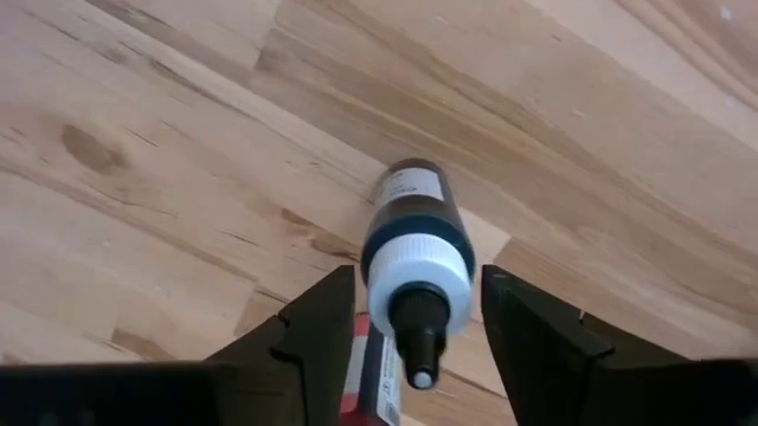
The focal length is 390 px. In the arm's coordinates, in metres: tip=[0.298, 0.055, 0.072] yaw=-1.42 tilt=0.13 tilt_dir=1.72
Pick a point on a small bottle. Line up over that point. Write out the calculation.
Small bottle: at (417, 258)
Going straight down, the gripper lands at: (423, 280)
Offset right in the image ≈ -0.002 m
Offset up in the image ≈ 0.013 m
Image right, in the arm's axes = (cos(yaw), sin(yaw)) = (cos(-1.42), sin(-1.42)) = (0.150, -0.989)
Image up, in the arm's axes = (-sin(yaw), cos(yaw)) = (0.989, 0.150)
Move = offset right * image right + offset up * image up = -0.002 * (0.150, -0.989) + 0.013 * (0.989, 0.150) = (0.013, 0.004) m
Goal = tip + move = (0.298, 0.055) + (0.013, 0.004) = (0.311, 0.059) m
Distance to move = sqrt(0.013^2 + 0.004^2) = 0.014 m
Lined up before the move (within 0.02 m)? 0.014 < 0.02, so yes
